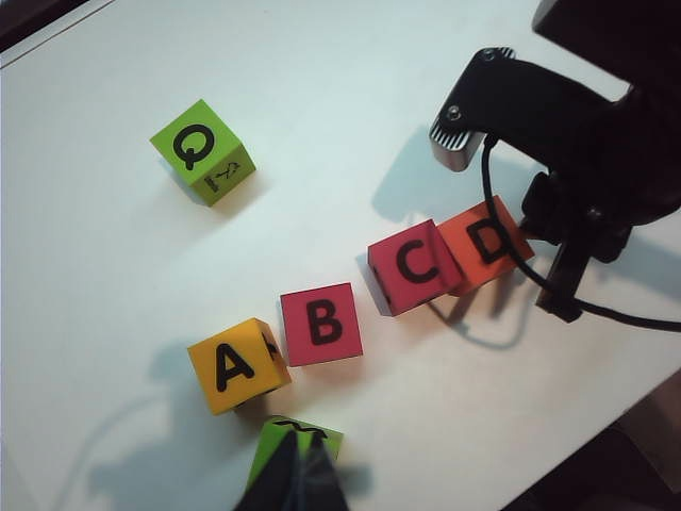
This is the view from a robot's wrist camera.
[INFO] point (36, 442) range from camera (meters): 0.37
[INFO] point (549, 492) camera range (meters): 0.93
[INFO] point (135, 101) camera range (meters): 0.43
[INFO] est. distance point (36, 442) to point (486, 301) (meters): 0.37
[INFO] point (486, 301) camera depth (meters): 0.38
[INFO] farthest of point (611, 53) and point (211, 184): point (211, 184)
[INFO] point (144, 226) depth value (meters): 0.41
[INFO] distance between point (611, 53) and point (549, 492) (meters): 0.97
